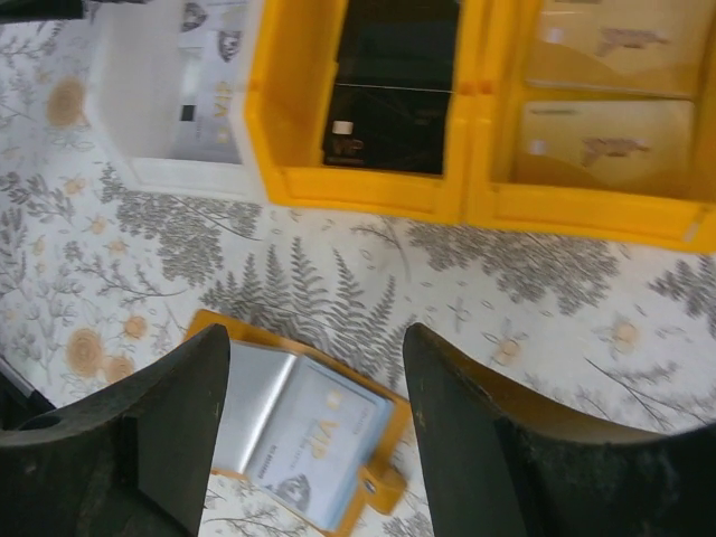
**How far from the camera would you say the spot at pixel (179, 464) is? Give it in inches.**
3.7 in, roughly.

**Which is nearest the camera out of the spot at pixel (665, 247) and the spot at pixel (411, 239)?**
Looks like the spot at pixel (665, 247).

**How far into the scene is the spot at pixel (621, 482), counting from the camera? Give it in inches.**
Approximately 1.9 in.

**Of the two, the spot at pixel (303, 225) and the spot at pixel (131, 420), which one is farther back?**
The spot at pixel (303, 225) is deeper.

**what depth is the spot at pixel (396, 295) at
Give it in inches.**
Maybe 12.3 in.

**Judging from the image, how far is the spot at pixel (179, 464) from the spot at pixel (665, 247)? Give it in inches.**
Looks like 10.0 in.

